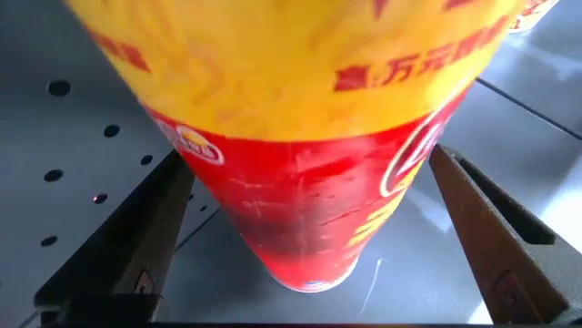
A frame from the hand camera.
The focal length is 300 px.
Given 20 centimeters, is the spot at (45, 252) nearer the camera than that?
Yep

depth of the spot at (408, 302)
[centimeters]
17.0 centimeters from the camera.

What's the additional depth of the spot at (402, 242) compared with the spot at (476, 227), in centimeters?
Depth difference is 9.2 centimeters.

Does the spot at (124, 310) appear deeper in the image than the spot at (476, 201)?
Nope

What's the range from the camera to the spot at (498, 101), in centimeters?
I'd say 22.3 centimeters.

